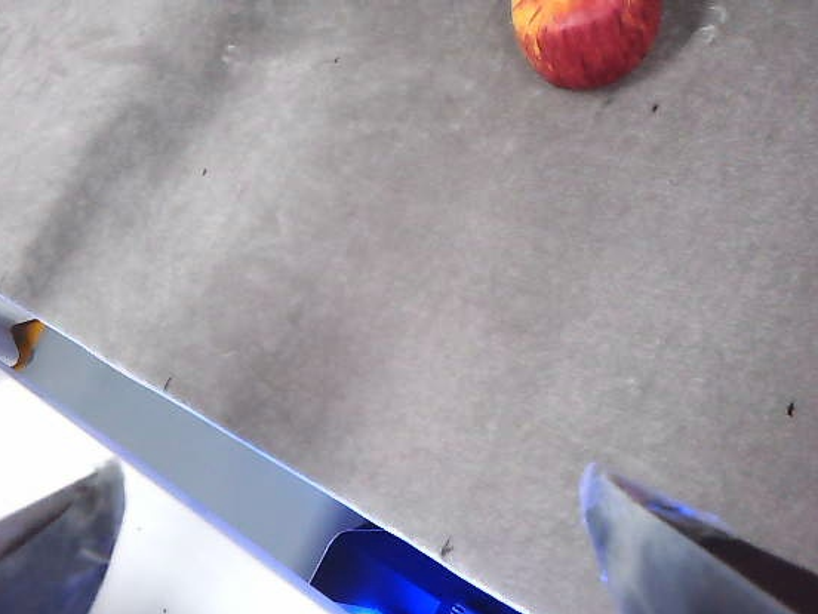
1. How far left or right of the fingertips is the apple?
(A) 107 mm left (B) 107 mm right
(B) 107 mm right
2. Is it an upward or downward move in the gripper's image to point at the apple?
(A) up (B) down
(A) up
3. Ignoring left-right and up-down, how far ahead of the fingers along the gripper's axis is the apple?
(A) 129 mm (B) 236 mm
(B) 236 mm
